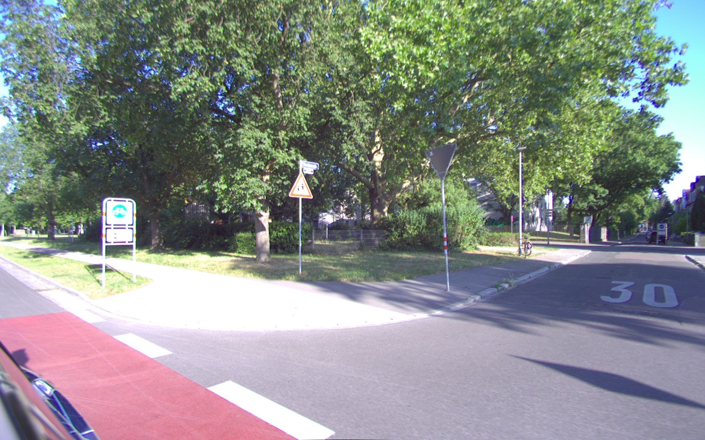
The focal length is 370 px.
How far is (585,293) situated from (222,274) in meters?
9.65

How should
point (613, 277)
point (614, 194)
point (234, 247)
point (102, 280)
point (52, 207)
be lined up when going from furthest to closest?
point (614, 194)
point (52, 207)
point (234, 247)
point (613, 277)
point (102, 280)

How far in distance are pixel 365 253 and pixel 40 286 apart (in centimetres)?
1167

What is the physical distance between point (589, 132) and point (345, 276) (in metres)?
16.3

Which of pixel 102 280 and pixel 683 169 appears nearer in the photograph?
pixel 102 280

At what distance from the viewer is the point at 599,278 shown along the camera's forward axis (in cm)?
1122

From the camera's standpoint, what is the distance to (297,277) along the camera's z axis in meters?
10.3

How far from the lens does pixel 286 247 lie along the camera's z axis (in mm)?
16953

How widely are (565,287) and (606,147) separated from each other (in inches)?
637

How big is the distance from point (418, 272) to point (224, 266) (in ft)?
21.6

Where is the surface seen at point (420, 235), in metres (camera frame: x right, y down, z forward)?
(3.90, 0.88, 19.40)

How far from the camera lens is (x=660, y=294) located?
8.38 m

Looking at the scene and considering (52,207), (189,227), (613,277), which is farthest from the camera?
(52,207)

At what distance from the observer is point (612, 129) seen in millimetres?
20690

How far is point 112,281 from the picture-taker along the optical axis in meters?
10.2

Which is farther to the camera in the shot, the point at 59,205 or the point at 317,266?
the point at 59,205

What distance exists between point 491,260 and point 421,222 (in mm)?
4128

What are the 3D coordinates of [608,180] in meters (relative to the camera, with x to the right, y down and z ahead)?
(30.84, -4.37, 43.24)

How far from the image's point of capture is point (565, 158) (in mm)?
20201

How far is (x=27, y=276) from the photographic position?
12781mm

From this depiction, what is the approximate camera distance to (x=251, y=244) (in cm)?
1825

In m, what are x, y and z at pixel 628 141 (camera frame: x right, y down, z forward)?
(33.44, -8.88, 43.46)

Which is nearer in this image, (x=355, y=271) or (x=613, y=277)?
(x=355, y=271)
